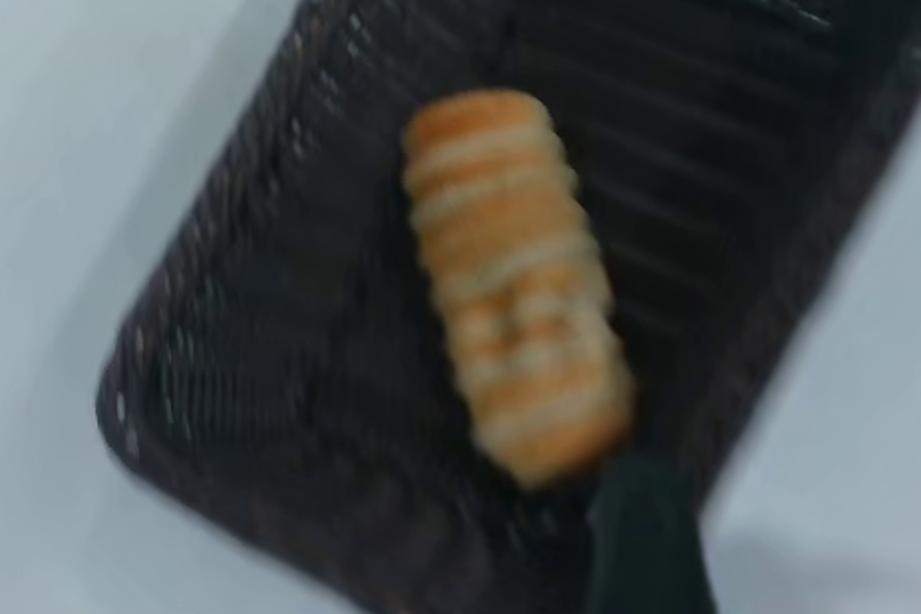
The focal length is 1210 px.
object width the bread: 6.8 cm
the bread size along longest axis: 15.2 cm
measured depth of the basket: 49.0 cm
